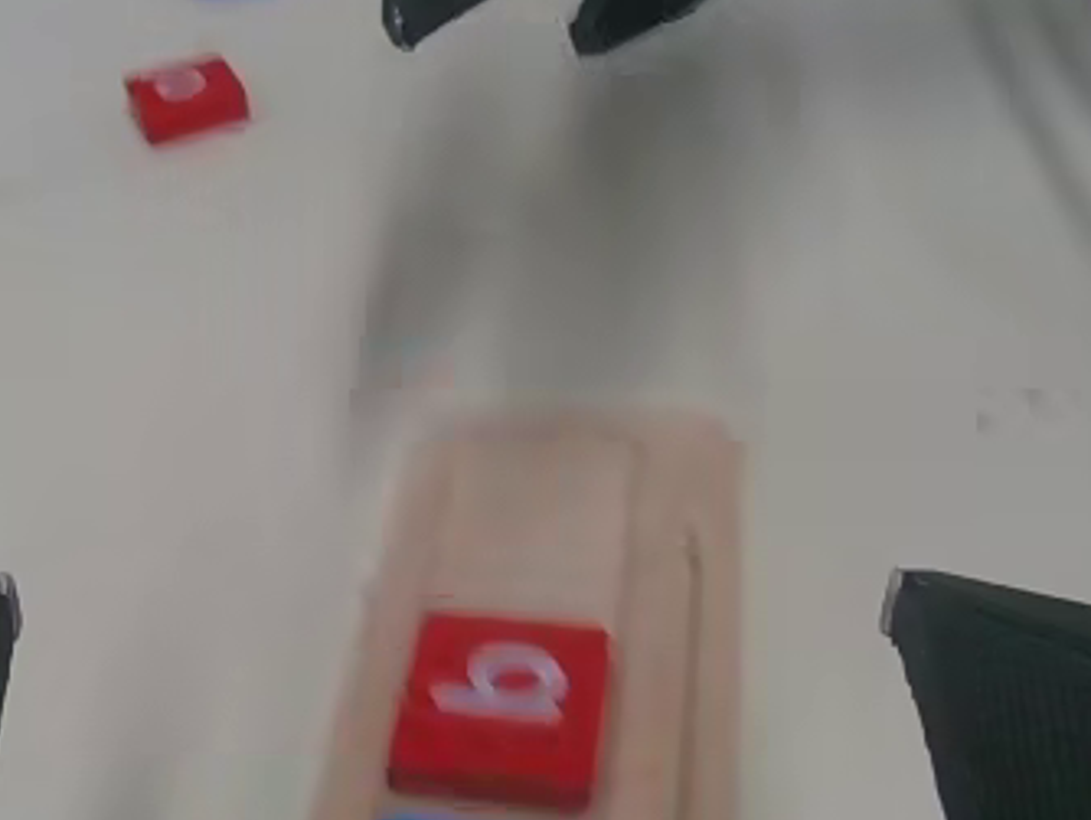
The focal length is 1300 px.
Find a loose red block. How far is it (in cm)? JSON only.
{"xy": [191, 99], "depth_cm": 34.8}
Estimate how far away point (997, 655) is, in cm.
8.9
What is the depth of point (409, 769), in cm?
19.0
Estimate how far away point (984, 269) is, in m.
0.28
